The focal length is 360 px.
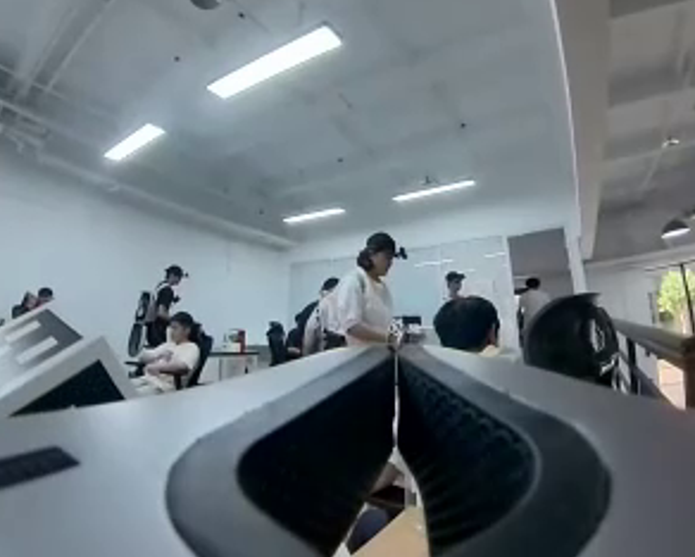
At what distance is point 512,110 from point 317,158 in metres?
3.08

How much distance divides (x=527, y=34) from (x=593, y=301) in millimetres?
3251

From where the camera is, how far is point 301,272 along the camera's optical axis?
6817mm

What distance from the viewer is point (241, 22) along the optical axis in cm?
271.5

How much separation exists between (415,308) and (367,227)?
1.67 metres

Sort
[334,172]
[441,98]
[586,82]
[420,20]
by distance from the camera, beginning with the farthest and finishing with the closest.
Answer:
[334,172] → [441,98] → [420,20] → [586,82]

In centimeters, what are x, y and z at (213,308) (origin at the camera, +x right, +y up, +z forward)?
(-224.5, -55.1, 611.2)

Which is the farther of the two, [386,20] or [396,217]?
[396,217]

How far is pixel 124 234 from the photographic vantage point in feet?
16.98

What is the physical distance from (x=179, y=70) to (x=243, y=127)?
1.32 metres

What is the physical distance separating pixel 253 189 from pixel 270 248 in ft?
3.99

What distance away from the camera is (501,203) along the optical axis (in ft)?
17.36

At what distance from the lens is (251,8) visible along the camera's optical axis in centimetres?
253.7

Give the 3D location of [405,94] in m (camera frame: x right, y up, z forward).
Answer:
(0.664, 2.135, 3.770)

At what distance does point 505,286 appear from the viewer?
16.993 ft

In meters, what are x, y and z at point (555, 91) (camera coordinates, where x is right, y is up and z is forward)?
(2.534, 2.156, 3.485)

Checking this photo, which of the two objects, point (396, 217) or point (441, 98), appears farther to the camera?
point (396, 217)

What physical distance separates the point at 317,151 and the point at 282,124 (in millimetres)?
864

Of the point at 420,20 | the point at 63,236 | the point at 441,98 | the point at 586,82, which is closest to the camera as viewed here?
the point at 586,82

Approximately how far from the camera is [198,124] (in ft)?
14.91

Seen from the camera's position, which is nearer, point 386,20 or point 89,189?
point 386,20

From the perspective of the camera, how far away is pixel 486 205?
541.4cm

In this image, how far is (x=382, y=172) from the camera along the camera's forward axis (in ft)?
19.63
